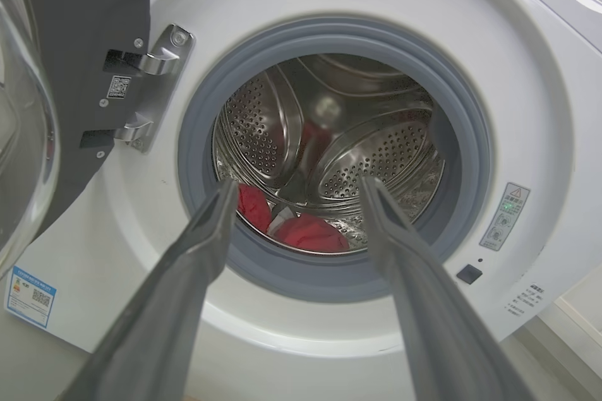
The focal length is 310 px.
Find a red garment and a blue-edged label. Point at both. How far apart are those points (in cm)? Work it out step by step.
Red garment: at (305, 231), depth ~ 57.7 cm
Blue-edged label: at (30, 300), depth ~ 44.5 cm
Difference in the image plane ~ 41.4 cm
Depth difference = 57.7 - 44.5 = 13.2 cm
Distance = sqrt(difference in the image plane**2 + depth difference**2) = sqrt(41.4**2 + 13.2**2) = 43.5 cm
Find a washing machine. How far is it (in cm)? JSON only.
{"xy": [485, 76], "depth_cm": 28.6}
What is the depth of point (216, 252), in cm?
8.7
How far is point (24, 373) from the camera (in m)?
0.44
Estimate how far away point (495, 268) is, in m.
0.37
